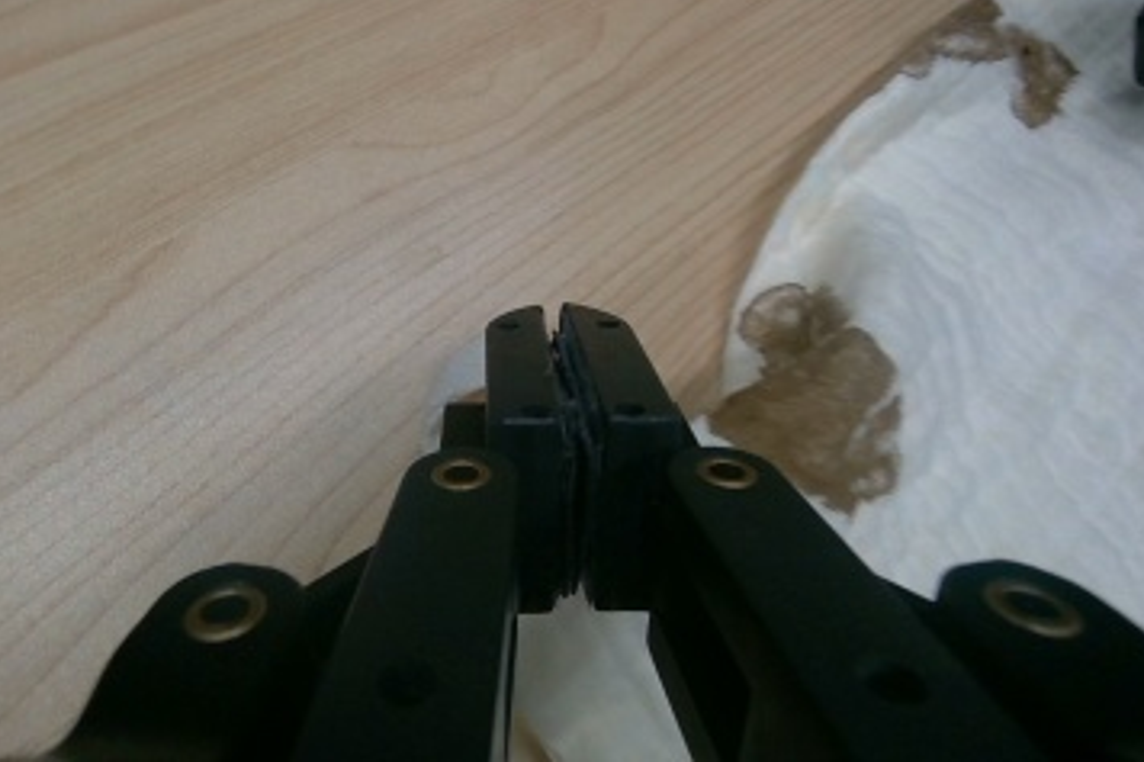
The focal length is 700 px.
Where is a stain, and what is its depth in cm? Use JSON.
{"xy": [968, 40], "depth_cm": 20.0}
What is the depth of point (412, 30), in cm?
17.1
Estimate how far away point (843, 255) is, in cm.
16.6
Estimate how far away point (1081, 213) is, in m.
0.182
